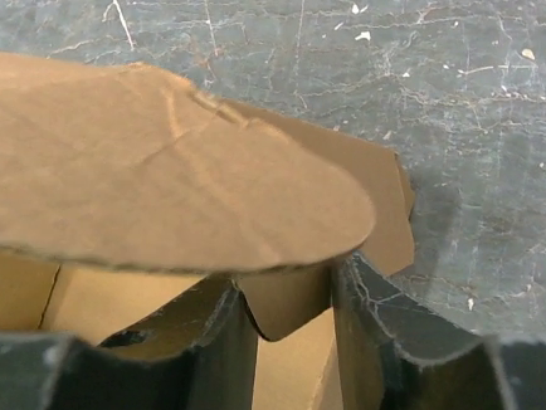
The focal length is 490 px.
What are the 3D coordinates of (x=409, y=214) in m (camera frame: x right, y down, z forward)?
(0.086, 0.006, 0.304)

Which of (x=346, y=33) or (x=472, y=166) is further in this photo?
(x=346, y=33)

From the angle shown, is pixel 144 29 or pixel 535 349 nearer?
pixel 535 349

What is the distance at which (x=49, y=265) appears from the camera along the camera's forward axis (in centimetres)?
39.3

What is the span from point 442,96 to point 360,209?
0.273 meters

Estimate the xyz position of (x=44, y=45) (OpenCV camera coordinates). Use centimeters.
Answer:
(-22.2, -15.6, 48.5)

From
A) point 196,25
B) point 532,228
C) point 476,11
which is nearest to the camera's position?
point 532,228

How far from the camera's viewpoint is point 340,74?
34.8cm

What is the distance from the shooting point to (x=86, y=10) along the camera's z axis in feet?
1.555

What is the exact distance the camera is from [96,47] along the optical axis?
456mm

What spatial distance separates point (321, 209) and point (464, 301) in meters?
0.244

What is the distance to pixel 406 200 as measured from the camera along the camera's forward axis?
11.74 inches

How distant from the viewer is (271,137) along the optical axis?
0.254 ft

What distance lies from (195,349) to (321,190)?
0.091 ft

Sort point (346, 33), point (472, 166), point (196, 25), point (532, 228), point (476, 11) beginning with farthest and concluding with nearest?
point (196, 25) → point (346, 33) → point (476, 11) → point (472, 166) → point (532, 228)

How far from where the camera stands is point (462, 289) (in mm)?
283

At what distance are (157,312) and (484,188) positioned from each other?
25.1 cm

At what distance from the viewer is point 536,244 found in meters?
0.272

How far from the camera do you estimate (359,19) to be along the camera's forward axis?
353mm

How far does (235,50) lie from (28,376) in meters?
0.382

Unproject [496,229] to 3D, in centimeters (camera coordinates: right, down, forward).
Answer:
(13.2, 1.5, 28.2)

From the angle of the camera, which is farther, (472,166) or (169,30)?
(169,30)
